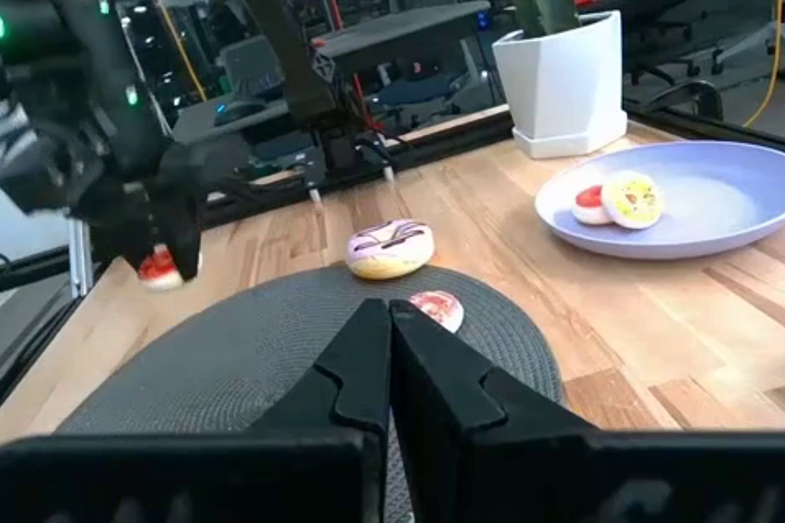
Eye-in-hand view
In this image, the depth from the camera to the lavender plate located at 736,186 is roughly 43.7 centimeters.
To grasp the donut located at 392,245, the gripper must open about 7.9 centimeters.
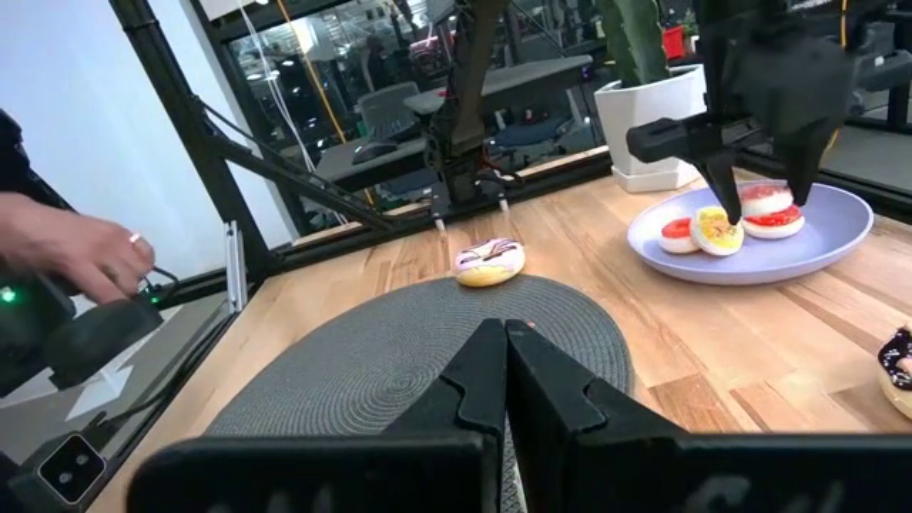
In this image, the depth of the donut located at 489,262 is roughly 49.5 centimeters.
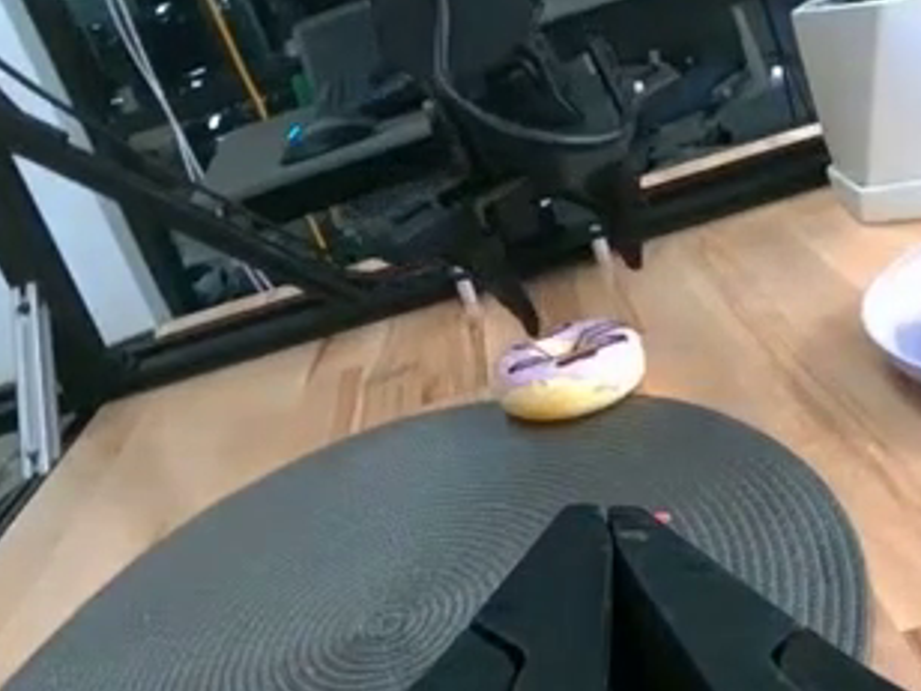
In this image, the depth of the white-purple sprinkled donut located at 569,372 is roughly 49.2 centimeters.
